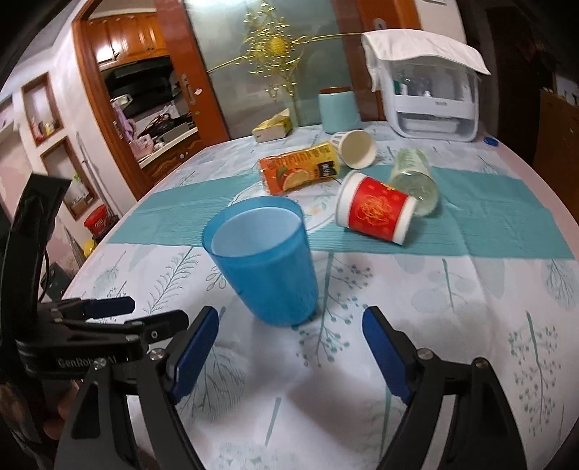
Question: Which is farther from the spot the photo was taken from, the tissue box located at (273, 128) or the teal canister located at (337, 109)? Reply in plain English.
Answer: Looking at the tissue box located at (273, 128) and the teal canister located at (337, 109), the one further back is the tissue box.

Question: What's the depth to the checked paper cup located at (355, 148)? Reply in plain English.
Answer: Along the camera's viewing axis, the checked paper cup located at (355, 148) is 354 mm out.

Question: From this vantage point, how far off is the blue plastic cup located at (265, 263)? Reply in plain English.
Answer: The z-distance from the camera to the blue plastic cup located at (265, 263) is 124 mm.

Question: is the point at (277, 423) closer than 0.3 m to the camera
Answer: yes

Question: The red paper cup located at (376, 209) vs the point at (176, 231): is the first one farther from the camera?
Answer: no

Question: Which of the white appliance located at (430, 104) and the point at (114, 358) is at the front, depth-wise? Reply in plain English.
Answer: Of the point at (114, 358) and the white appliance located at (430, 104), the one nearer the lens is the point at (114, 358).

